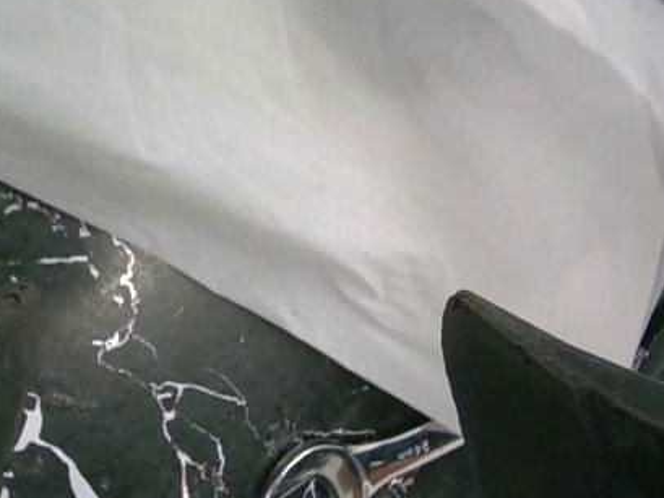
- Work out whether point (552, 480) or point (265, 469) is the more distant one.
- Point (265, 469).
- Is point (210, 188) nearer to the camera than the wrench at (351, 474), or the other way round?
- Point (210, 188).
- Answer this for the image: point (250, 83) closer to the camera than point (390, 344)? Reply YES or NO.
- YES.
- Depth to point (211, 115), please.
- Around 20 centimetres.
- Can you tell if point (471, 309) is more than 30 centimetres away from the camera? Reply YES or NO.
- NO.
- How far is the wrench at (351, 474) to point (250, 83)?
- Around 18 centimetres.
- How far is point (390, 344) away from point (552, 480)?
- Around 18 centimetres.
